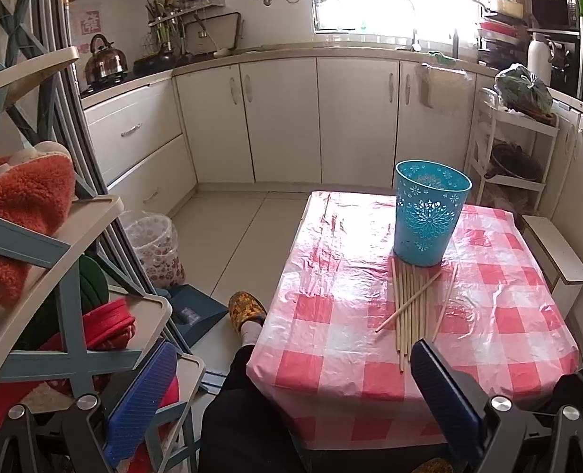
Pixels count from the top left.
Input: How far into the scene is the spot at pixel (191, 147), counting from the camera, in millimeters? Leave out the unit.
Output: 1534
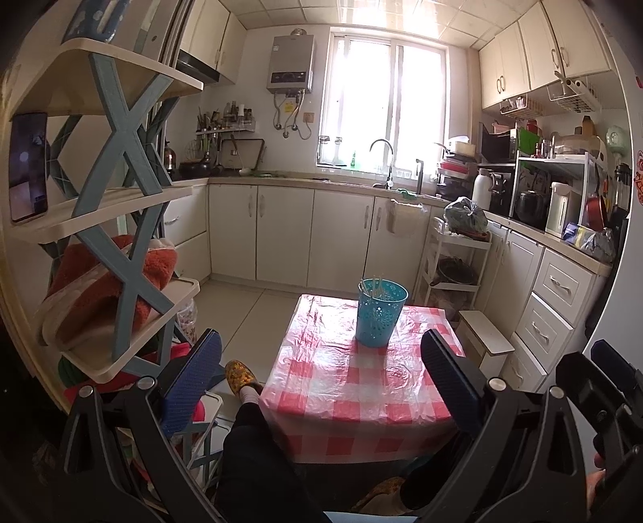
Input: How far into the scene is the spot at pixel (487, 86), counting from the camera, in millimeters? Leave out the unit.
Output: 1294
